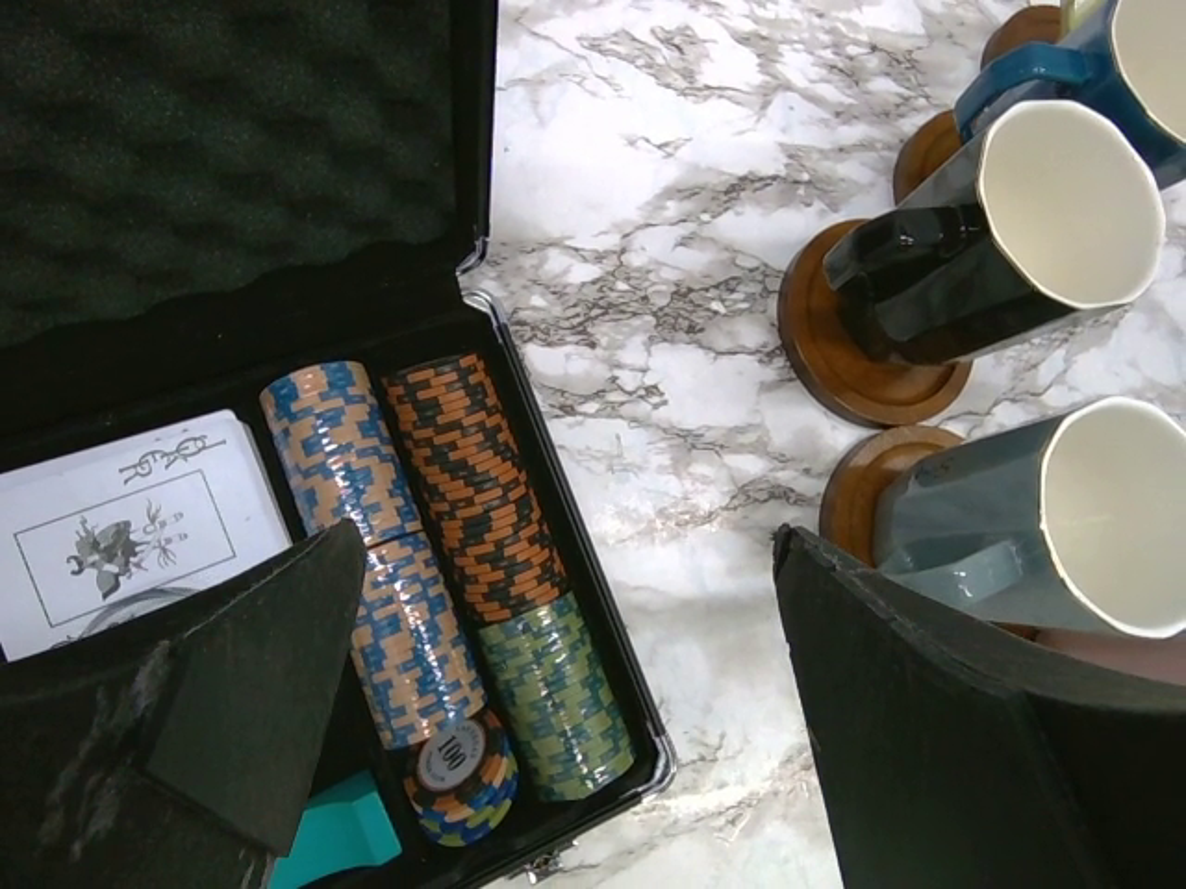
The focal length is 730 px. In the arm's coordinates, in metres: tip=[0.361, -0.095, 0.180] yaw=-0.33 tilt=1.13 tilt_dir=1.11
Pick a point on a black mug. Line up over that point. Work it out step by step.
Black mug: pixel (1034, 232)
Spot straight below the gripper: (492, 580)
Error right in the picture ≈ 0.186 m
Error up in the picture ≈ 0.124 m
Picture right, in the arm's axes = (cos(yaw), sin(yaw)) = (cos(-0.33), sin(-0.33)) = (0.946, -0.324)
Picture up, in the arm's axes = (-sin(yaw), cos(yaw)) = (0.324, 0.946)
Move = error right × picture right + error up × picture up = 0.186 × (0.946, -0.324) + 0.124 × (0.324, 0.946) = (0.216, 0.057) m
Goal = tip + move = (0.361, -0.095) + (0.216, 0.057) = (0.577, -0.038) m
Length of the move = √(0.216² + 0.057²) = 0.223 m
Lined up before moving (within 0.02 m)? 0.223 ≥ 0.02, so no
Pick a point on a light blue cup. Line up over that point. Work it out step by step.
Light blue cup: pixel (1081, 519)
Spot straight below the gripper: (492, 580)
Error right in the picture ≈ 0.218 m
Error up in the picture ≈ 0.022 m
Picture right, in the arm's axes = (cos(yaw), sin(yaw)) = (cos(-0.33), sin(-0.33)) = (0.946, -0.324)
Picture up, in the arm's axes = (-sin(yaw), cos(yaw)) = (0.324, 0.946)
Move = error right × picture right + error up × picture up = 0.218 × (0.946, -0.324) + 0.022 × (0.324, 0.946) = (0.213, -0.050) m
Goal = tip + move = (0.361, -0.095) + (0.213, -0.050) = (0.574, -0.145) m
Length of the move = √(0.213² + (-0.050)²) = 0.219 m
Lined up before moving (within 0.02 m)? 0.219 ≥ 0.02, so no
